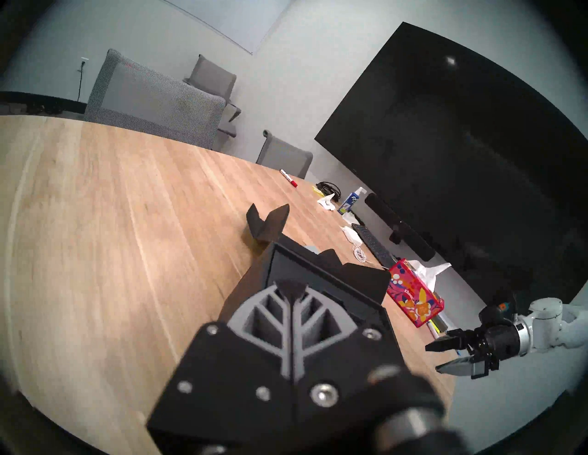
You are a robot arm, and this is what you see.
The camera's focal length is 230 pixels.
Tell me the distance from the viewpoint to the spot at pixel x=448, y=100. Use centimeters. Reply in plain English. The spot at pixel x=448, y=100 appears at a camera distance of 98.6 cm.
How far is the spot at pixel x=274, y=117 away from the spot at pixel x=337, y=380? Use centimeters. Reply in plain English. As the crow flies, the spot at pixel x=274, y=117 to the spot at pixel x=337, y=380 is 208.0 cm.
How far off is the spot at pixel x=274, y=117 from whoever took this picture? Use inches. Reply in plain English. Relative to the camera, the spot at pixel x=274, y=117 sits at a depth of 74.1 in.
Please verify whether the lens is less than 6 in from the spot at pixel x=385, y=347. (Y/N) Y
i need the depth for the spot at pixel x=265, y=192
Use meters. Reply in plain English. Relative to the camera, the spot at pixel x=265, y=192 sits at a depth of 0.843 m.
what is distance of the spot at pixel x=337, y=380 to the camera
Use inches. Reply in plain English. The spot at pixel x=337, y=380 appears at a camera distance of 2.2 in.
